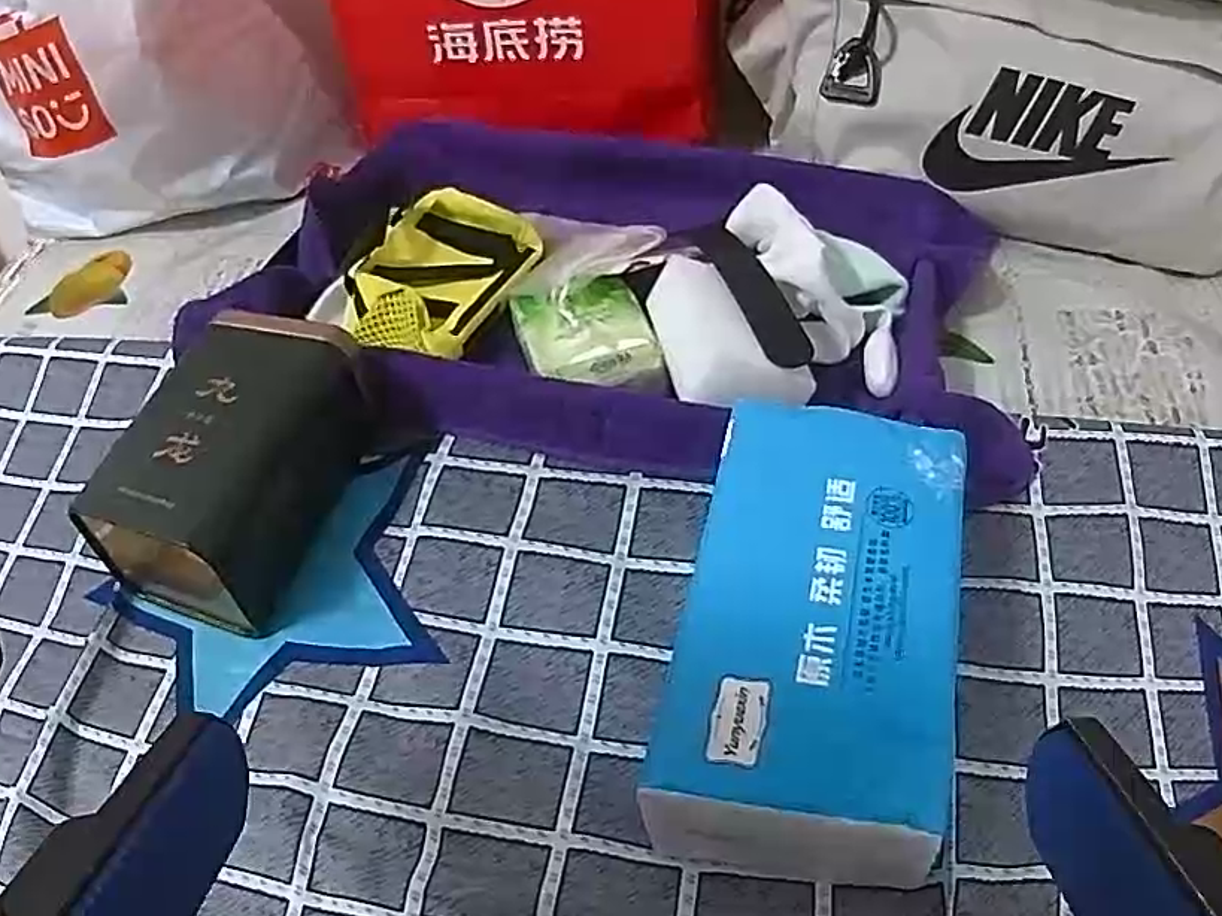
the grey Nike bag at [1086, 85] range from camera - 43 cm.
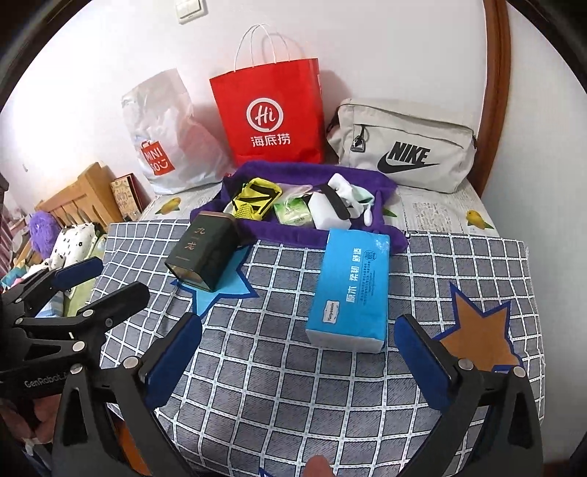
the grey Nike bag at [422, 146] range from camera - 39 cm.
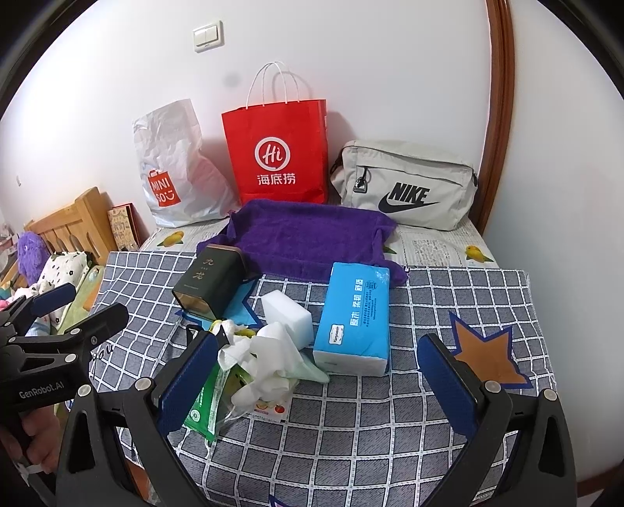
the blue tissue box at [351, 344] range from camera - 26 cm.
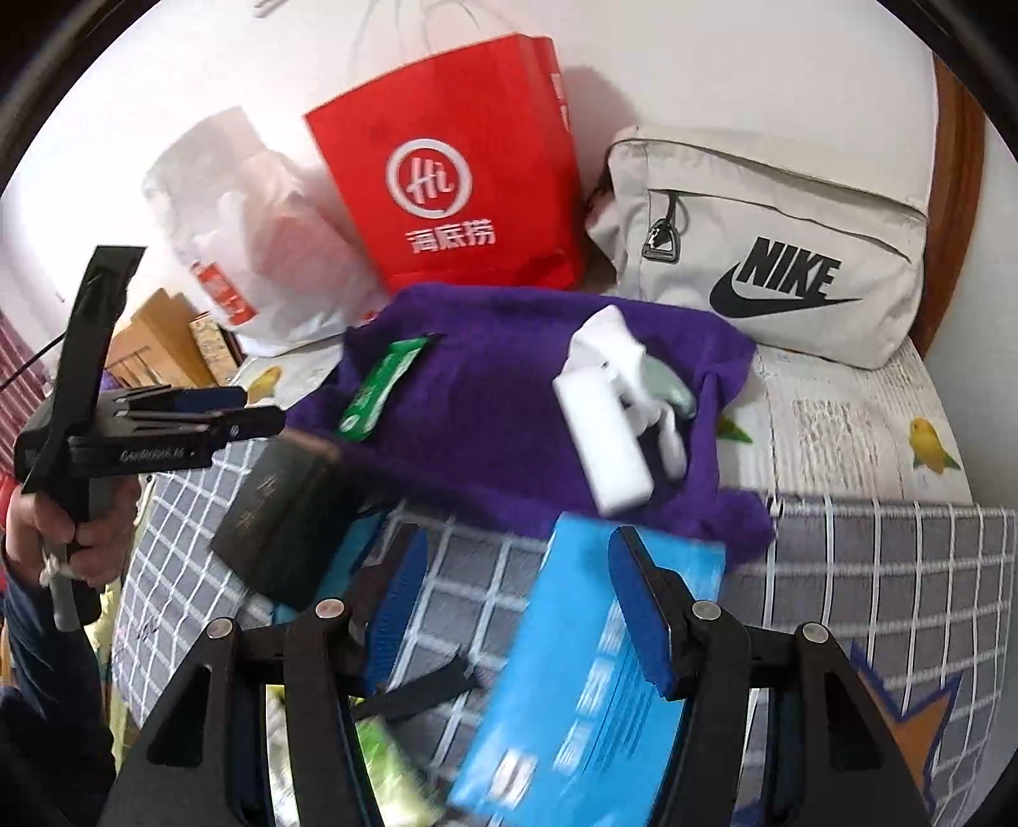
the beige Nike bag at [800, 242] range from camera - 23 cm.
